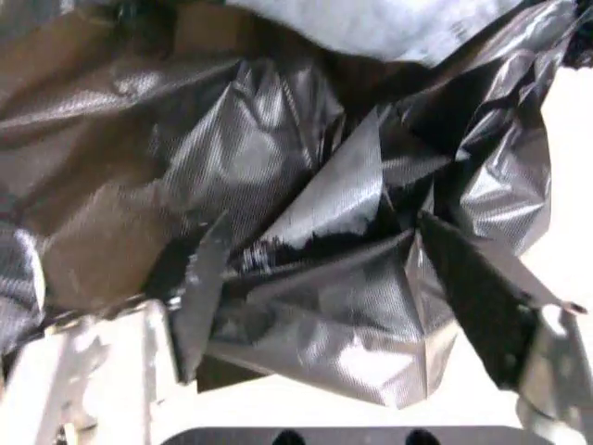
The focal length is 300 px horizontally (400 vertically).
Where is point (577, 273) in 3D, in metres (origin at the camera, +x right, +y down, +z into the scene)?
(0.240, 0.030, 0.250)

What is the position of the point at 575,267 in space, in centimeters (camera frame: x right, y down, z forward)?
(23.8, 2.7, 25.0)

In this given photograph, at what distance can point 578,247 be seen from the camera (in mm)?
250

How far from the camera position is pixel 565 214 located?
25.1cm

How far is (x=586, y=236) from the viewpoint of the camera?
24.9 cm

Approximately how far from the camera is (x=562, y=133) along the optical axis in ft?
0.816

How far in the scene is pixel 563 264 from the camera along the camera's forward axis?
251 mm

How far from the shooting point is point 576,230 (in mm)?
250

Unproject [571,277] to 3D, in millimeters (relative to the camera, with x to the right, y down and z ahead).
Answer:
(234, 33, 250)

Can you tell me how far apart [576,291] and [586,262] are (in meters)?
0.020

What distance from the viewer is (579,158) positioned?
0.813ft

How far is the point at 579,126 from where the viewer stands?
0.811ft

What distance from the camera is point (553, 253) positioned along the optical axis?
25.2cm
